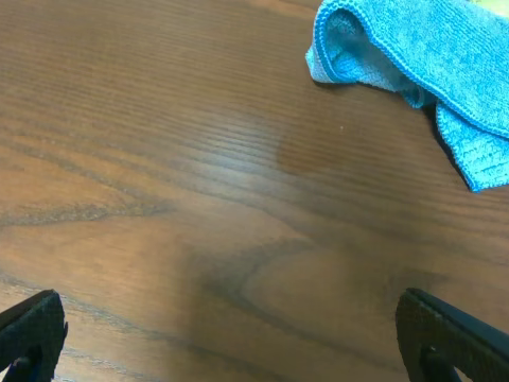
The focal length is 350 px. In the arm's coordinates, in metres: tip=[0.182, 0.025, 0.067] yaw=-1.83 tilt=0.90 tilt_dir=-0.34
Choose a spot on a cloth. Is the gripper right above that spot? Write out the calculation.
Cloth: pixel (434, 49)
Where the gripper would land: (208, 336)
Gap right in the picture ~ 0.129 m
Gap up in the picture ~ 0.157 m
Picture right, in the arm's axes = (cos(yaw), sin(yaw)) = (cos(-1.83), sin(-1.83)) = (-0.256, -0.967)
Picture up, in the arm's axes = (-sin(yaw), cos(yaw)) = (0.967, -0.256)
Move = gap right * picture right + gap up * picture up = 0.129 * (-0.256, -0.967) + 0.157 * (0.967, -0.256) = (0.119, -0.165) m
Goal = tip + move = (0.182, 0.025) + (0.119, -0.165) = (0.301, -0.140) m
Distance to move = sqrt(0.119**2 + (-0.165)**2) = 0.203 m
Lined up (within 0.02 m)? 0.203 >= 0.02, so no
